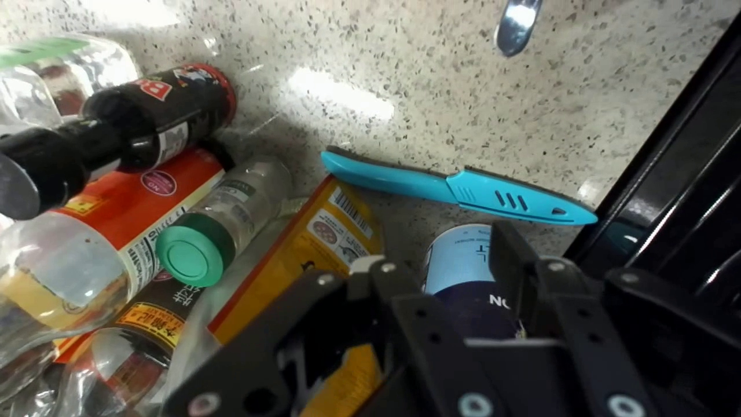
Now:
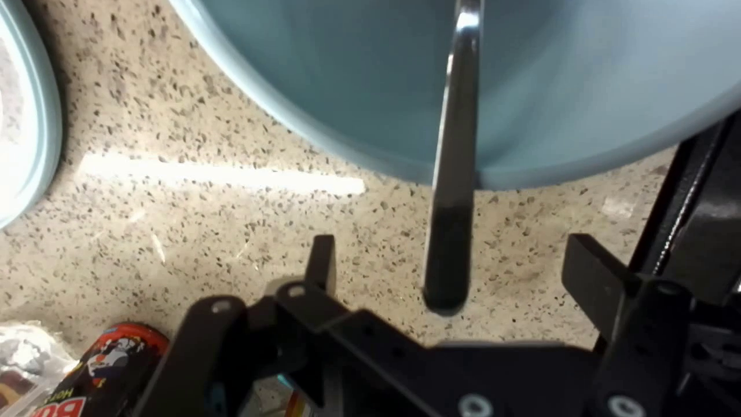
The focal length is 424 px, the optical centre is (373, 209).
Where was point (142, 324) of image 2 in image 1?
[218, 70]
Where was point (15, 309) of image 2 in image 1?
[109, 24]
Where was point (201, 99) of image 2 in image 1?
out of view
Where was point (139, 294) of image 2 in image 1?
[226, 37]
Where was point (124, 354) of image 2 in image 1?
[202, 78]
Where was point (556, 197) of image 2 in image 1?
[626, 29]
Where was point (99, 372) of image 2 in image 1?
[183, 77]
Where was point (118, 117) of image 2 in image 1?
out of view
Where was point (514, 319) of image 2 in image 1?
[545, 152]
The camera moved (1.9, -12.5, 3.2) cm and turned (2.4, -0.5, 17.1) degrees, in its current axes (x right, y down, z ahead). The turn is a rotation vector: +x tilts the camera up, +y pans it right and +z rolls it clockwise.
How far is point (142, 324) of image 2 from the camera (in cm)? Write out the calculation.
In image 1: (218, 70)
Lens distortion: small
With the camera's turn undone = (218, 70) rotated by (-2.4, 0.5, -17.1) degrees = (193, 140)
Disparity in y = 140 − 324 = -184 px
Pixels from centre = 140 − 209 = -69 px
Depth = (focal length × move down − pixels from centre × move ahead) ÷ disparity = (424 × (-12.5) − (-69) × 3.2) ÷ (-184) = (-5300 − (-220.8)) ÷ (-184) = -5079.2 ÷ (-184) = 27.6 cm
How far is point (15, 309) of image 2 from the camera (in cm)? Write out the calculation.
In image 1: (109, 24)
Lens distortion: small
With the camera's turn undone = (109, 24) rotated by (-2.4, 0.5, -17.1) degrees = (78, 128)
Disparity in y = 128 − 309 = -181 px
Pixels from centre = 128 − 209 = -81 px
Depth = (focal length × move down − pixels from centre × move ahead) ÷ disparity = (424 × (-12.5) − (-81) × 3.2) ÷ (-181) = (-5300 − (-259.2)) ÷ (-181) = -5040.8 ÷ (-181) = 27.8 cm
